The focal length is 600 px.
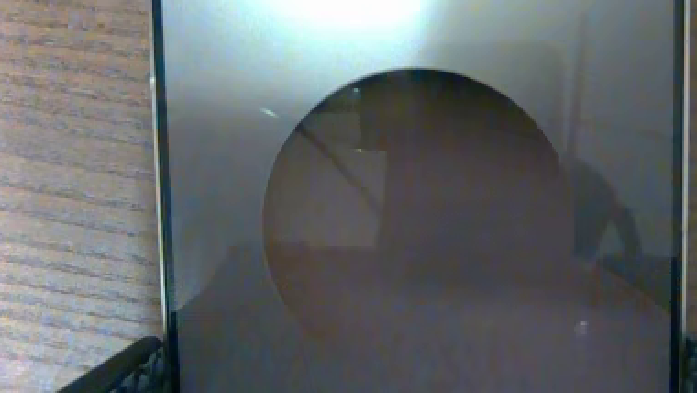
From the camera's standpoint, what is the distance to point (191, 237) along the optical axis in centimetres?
9.4

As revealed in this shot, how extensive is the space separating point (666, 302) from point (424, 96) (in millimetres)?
47

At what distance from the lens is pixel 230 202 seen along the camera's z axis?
0.303 ft

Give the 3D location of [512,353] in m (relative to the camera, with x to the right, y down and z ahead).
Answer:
(0.025, 0.024, 0.089)

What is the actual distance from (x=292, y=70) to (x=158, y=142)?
2.3 centimetres

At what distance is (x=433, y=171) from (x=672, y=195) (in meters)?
0.035

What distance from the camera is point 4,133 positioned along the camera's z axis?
102 mm

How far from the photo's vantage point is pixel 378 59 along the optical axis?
0.085 metres

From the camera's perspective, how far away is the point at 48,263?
0.340 feet

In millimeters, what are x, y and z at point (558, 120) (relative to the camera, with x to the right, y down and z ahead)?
(30, -11, 82)

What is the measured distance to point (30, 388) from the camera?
0.350 ft

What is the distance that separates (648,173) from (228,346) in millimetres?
68

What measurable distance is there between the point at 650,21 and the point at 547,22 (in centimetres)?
1.5

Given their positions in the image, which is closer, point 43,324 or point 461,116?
point 461,116

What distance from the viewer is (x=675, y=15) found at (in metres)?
0.078

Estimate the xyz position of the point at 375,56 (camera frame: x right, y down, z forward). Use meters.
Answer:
(0.004, -0.020, 0.085)

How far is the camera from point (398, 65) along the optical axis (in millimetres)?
85

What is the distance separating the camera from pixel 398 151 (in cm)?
8.7

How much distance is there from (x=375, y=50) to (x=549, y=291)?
1.72 inches
